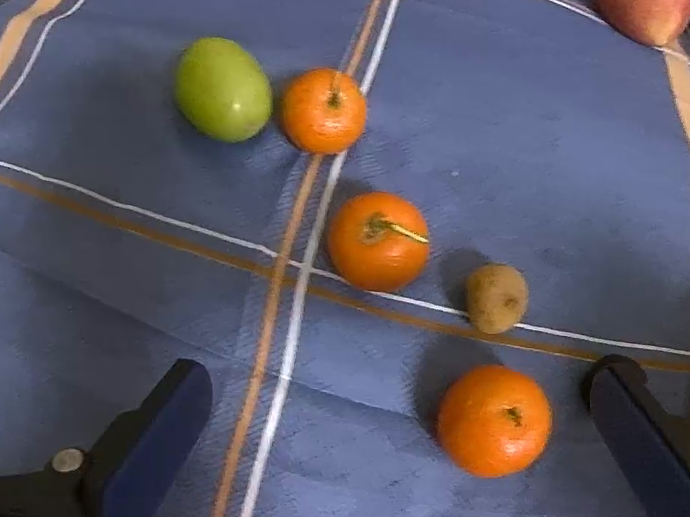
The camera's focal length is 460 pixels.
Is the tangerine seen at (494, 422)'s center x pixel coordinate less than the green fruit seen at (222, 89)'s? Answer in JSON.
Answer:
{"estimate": "no"}
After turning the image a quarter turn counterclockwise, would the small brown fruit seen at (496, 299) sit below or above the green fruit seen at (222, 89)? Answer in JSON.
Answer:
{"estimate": "above"}
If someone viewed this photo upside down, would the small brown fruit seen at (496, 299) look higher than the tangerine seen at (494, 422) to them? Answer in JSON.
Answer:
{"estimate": "no"}
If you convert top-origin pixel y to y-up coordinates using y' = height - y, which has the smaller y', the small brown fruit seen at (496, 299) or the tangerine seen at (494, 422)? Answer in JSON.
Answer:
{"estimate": "the tangerine"}
